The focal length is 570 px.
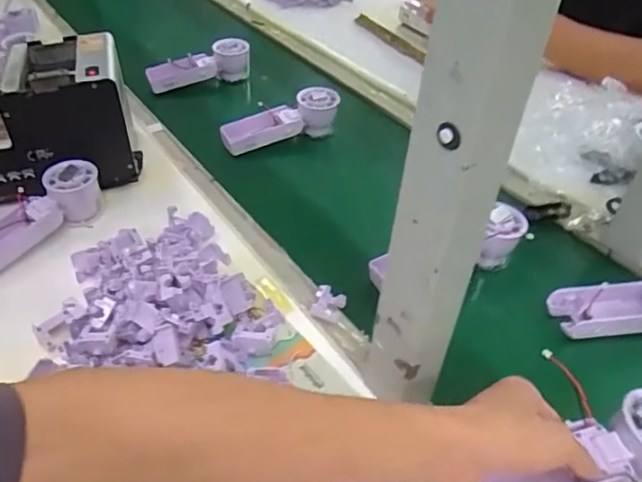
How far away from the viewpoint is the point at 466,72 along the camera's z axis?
282 mm

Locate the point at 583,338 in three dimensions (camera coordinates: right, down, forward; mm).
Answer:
(244, 91, 570)

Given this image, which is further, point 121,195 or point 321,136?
point 321,136

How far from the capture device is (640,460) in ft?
1.398

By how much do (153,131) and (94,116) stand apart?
20.3 centimetres

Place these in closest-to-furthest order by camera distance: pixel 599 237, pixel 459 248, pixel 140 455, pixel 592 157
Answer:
1. pixel 140 455
2. pixel 459 248
3. pixel 599 237
4. pixel 592 157

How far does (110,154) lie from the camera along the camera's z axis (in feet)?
2.064

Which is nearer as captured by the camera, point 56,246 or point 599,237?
point 56,246

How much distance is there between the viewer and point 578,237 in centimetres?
68.3

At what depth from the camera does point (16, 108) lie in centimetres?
56.7

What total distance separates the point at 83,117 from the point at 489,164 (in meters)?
0.448

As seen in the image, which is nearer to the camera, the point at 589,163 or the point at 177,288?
the point at 177,288

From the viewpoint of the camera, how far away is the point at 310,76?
3.183ft

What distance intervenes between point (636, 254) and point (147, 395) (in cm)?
55.3

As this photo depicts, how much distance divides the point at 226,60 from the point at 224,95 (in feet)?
0.180

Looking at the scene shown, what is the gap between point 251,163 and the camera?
0.800 metres

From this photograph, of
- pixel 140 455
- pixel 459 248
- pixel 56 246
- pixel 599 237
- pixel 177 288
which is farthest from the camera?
pixel 599 237

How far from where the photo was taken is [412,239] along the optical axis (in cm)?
36.4

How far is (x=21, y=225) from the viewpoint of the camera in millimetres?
583

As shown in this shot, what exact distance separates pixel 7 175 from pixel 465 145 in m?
0.543

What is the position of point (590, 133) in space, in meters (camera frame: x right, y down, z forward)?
(0.333, -0.135, 0.752)

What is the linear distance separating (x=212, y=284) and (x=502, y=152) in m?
0.291

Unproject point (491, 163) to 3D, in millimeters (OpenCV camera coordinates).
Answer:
(91, -42, 319)
